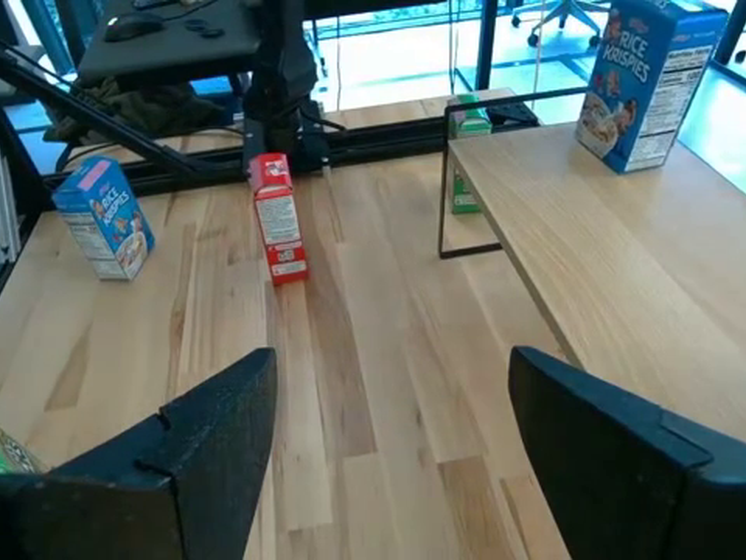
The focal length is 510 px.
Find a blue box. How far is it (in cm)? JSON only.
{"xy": [661, 38], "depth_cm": 35.0}
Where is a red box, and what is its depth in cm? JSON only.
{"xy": [271, 181], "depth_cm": 49.9}
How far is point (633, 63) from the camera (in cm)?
38.0
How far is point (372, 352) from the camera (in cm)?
49.4
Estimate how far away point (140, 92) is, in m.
1.052
